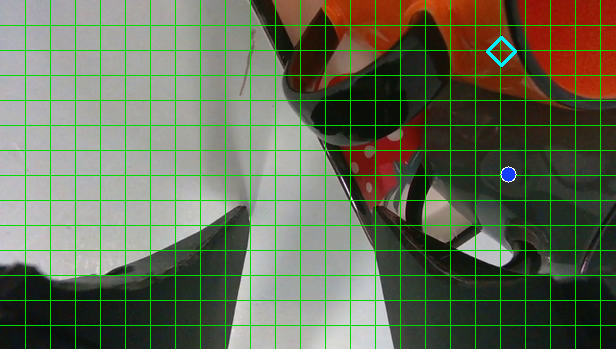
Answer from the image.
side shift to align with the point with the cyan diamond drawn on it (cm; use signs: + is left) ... -3
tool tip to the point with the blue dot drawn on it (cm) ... 8
